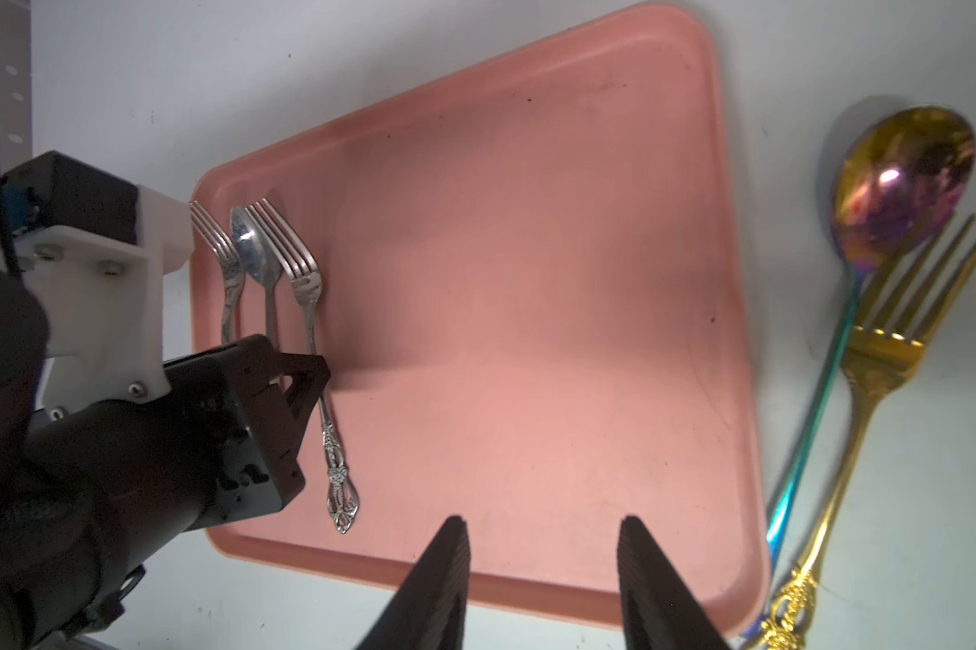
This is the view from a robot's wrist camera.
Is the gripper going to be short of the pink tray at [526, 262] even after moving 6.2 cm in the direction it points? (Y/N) Y.
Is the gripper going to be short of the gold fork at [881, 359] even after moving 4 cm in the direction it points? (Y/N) Y.
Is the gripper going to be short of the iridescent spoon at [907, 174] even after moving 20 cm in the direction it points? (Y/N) N.
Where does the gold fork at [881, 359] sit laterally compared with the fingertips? Right: 13.4 cm.
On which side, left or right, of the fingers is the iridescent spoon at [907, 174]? Right.
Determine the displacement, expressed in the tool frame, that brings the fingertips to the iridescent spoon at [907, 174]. Right: 13.2 cm; up: 6.9 cm; forward: 8.6 cm.
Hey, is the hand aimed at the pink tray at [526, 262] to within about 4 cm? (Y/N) Y.
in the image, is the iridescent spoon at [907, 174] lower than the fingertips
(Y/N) N.
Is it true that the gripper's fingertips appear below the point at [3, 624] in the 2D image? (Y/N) N.
